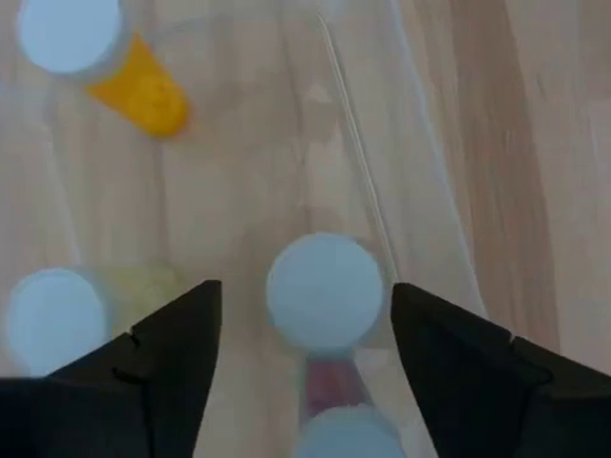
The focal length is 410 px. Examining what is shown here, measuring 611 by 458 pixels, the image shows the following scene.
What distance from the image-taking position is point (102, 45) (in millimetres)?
102

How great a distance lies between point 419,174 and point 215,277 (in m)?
0.087

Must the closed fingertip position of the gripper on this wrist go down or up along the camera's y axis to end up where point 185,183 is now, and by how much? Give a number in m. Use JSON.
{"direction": "up", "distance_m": 0.038}

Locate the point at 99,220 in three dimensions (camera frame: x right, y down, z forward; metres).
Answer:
(-0.081, -0.003, 0.156)

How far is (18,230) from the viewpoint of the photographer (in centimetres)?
15.6

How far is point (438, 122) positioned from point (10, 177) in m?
0.169

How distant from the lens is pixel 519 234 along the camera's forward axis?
15.8 cm

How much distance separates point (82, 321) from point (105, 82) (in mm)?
66

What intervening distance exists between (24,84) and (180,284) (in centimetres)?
10.1

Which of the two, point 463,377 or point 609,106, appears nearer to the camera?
point 463,377

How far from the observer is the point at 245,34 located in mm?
159

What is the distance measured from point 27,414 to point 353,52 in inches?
6.19

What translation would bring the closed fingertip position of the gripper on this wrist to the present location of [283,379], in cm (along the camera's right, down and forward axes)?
(-1.1, 3.7, 4.5)

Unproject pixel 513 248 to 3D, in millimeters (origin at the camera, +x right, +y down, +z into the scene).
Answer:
(77, 7, 158)

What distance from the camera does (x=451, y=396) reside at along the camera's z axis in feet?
0.263

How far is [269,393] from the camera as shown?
15.4 cm

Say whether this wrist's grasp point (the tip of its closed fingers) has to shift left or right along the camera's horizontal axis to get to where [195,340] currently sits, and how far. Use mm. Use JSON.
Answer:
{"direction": "left", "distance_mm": 25}

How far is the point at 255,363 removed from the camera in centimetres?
15.5

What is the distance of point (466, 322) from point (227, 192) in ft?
0.336

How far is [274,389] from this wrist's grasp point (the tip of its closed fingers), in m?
0.062

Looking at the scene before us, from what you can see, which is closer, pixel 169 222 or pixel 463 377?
pixel 463 377

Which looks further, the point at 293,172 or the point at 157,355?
the point at 293,172

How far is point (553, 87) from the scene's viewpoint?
0.161 metres

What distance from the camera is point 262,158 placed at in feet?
0.516

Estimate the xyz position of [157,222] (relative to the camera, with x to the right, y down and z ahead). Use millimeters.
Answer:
(-58, -3, 157)
